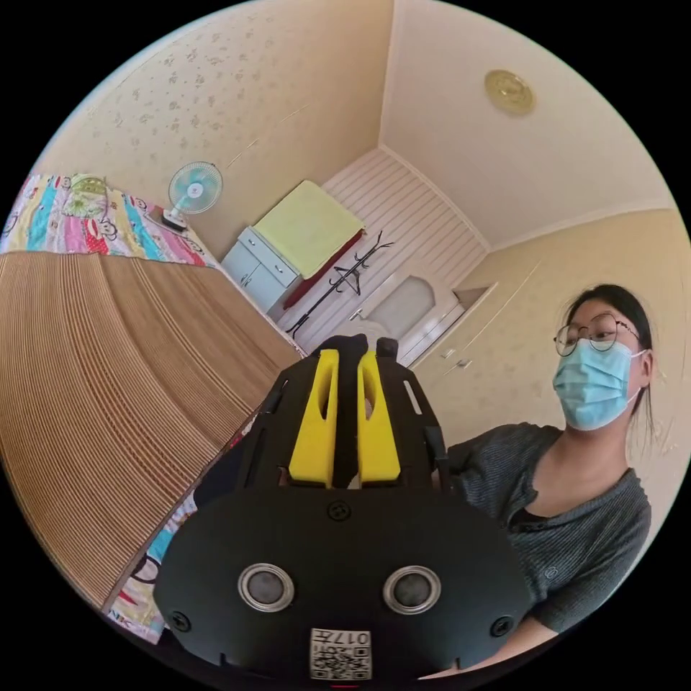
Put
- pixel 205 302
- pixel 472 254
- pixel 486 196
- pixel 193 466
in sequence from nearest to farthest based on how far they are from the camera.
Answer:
1. pixel 193 466
2. pixel 205 302
3. pixel 486 196
4. pixel 472 254

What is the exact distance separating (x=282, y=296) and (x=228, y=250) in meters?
0.926

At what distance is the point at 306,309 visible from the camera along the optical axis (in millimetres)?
2455

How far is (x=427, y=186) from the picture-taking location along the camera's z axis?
220.4cm

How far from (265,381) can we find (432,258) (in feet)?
8.549

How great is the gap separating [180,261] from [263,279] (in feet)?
4.101

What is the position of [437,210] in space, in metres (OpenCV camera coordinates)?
(1.269, -2.015, 2.289)

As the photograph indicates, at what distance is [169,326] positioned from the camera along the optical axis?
19.38 inches

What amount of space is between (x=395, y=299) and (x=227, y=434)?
2.430 m

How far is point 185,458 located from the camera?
305mm

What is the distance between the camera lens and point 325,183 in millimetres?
2150

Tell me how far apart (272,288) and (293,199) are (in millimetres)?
1115

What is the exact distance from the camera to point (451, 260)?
95.40 inches

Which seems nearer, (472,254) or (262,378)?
(262,378)

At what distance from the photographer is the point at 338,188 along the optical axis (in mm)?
2176

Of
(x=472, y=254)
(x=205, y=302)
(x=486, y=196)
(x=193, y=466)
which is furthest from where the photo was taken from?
(x=472, y=254)

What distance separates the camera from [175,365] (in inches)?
17.14

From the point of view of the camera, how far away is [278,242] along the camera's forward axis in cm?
197.2

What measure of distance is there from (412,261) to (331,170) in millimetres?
1639

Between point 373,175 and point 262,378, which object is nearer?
point 262,378

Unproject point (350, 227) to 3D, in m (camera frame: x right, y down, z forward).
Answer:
(0.019, -1.385, 2.001)

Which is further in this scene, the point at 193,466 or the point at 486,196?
the point at 486,196

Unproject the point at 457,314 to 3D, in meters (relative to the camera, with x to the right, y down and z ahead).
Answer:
(1.504, -0.525, 2.537)
